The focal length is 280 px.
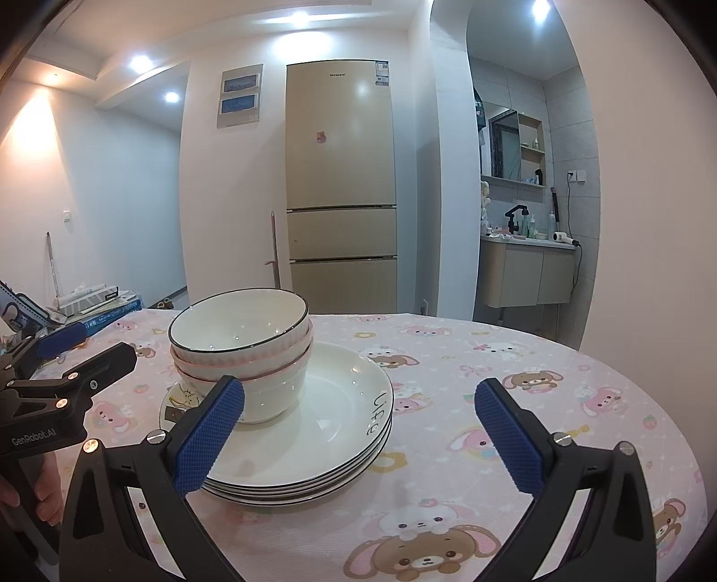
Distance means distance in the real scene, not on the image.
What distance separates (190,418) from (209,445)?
11mm

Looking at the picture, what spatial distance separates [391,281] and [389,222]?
0.288 m

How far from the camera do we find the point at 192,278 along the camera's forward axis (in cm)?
177.2

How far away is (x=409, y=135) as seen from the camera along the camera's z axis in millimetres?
1611

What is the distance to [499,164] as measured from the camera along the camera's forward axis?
5.361 ft

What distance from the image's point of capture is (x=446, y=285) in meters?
1.452

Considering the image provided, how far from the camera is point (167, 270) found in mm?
3068

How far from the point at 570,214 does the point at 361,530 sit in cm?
230.8

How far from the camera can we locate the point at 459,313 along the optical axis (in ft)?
4.940

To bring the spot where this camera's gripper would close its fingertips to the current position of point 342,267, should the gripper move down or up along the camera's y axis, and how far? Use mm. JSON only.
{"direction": "up", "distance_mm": 186}

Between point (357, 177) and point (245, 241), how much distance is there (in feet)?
3.055

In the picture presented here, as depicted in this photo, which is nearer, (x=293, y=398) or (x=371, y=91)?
(x=293, y=398)

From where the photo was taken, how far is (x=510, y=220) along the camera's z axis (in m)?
1.733

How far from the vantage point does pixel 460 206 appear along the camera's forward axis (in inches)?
52.21

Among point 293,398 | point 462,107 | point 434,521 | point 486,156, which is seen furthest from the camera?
point 486,156

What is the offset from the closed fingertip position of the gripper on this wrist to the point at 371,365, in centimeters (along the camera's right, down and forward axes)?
(1.3, 2.7, 12.9)

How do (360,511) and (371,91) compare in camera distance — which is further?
(371,91)

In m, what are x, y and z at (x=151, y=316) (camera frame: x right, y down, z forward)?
(-0.485, 0.041, 0.516)

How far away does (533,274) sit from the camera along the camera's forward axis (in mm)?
1456

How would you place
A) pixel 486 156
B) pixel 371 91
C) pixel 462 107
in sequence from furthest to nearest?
pixel 486 156
pixel 462 107
pixel 371 91

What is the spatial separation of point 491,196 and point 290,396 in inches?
79.13

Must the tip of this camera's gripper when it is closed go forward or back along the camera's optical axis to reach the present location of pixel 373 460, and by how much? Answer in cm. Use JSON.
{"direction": "forward", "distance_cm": 3.4}

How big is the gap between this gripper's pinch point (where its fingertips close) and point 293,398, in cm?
10.6

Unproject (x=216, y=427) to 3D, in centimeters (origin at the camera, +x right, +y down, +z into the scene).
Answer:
(-4.9, 4.5, 8.0)

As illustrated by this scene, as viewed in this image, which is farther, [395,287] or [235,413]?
[395,287]

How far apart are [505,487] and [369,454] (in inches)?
4.57

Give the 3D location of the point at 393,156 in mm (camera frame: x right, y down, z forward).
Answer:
(171, -676, 1173)
